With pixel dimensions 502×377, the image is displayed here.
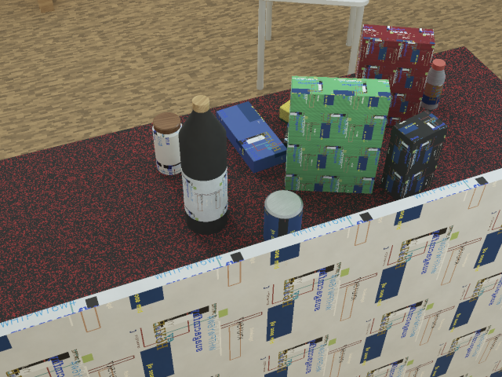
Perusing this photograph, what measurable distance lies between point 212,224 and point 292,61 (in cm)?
185.6

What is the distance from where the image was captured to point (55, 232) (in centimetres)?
138.3

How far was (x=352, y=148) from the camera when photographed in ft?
4.52

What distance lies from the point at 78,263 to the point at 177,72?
5.939 feet

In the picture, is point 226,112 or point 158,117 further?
point 226,112

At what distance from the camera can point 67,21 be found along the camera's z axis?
3290 millimetres

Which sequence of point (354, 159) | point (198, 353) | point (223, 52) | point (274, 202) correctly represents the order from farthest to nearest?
point (223, 52) > point (354, 159) > point (274, 202) > point (198, 353)

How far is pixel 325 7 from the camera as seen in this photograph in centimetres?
340.7

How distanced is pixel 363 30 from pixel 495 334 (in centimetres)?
71.3

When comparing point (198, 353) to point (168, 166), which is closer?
point (198, 353)

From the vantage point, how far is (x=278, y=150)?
1.51m

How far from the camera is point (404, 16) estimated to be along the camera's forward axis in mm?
3355

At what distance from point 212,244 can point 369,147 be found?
1.221 feet

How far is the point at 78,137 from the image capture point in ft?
8.88

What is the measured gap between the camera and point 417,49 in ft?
4.83

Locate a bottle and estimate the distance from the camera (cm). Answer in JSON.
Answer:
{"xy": [204, 169], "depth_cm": 125.0}

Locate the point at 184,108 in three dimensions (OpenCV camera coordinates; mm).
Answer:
(-277, -333, 2839)

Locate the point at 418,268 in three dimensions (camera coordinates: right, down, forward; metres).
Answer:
(0.275, 0.131, 1.117)
